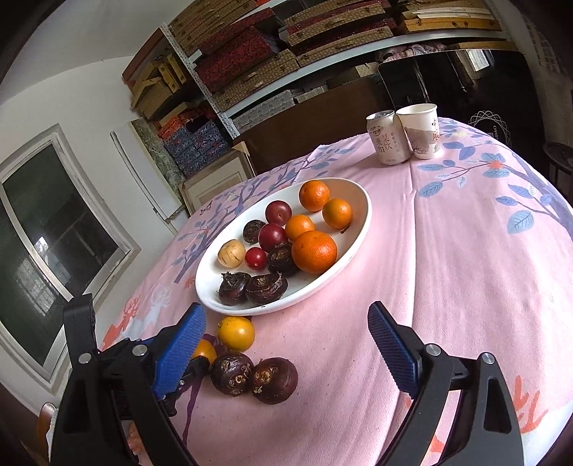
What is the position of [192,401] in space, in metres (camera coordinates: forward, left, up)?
(0.175, 0.102, -0.167)

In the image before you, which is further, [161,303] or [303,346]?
[161,303]

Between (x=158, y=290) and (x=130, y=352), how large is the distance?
0.418m

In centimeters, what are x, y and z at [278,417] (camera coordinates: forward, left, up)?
(13.3, 0.8, -13.5)

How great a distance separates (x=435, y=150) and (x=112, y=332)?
2.482 ft

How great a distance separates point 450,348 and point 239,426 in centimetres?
17.7

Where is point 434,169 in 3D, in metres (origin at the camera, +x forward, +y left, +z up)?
(0.260, -0.217, 0.111)

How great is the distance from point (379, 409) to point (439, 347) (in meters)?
0.077

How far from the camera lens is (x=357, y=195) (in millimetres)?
269

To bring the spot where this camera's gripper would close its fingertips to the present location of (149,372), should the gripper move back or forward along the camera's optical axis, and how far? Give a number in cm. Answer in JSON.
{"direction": "back", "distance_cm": 7.0}

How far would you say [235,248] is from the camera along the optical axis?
30.2 cm

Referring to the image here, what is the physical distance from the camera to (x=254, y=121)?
1.157 meters

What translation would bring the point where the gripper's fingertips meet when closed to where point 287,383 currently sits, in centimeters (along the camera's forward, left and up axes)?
(1.3, 0.2, -6.7)

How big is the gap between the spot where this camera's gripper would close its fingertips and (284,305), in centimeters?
5.9

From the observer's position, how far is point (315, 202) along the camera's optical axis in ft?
1.012

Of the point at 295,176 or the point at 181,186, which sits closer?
the point at 295,176

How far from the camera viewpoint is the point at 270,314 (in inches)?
8.91

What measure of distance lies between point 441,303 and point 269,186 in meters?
0.485

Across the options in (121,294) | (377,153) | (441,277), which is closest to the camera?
(441,277)

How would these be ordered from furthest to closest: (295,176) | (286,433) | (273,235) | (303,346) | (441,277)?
1. (295,176)
2. (273,235)
3. (303,346)
4. (441,277)
5. (286,433)

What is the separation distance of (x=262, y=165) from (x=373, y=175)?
1.028 metres

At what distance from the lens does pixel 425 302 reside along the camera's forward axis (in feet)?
0.481

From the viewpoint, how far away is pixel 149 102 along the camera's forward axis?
3.748 ft

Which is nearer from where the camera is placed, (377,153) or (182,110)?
(377,153)

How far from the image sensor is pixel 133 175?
3.974ft

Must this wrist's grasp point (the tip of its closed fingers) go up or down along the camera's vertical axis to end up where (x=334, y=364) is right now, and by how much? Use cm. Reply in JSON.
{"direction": "down", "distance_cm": 5.6}

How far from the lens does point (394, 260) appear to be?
0.642 feet
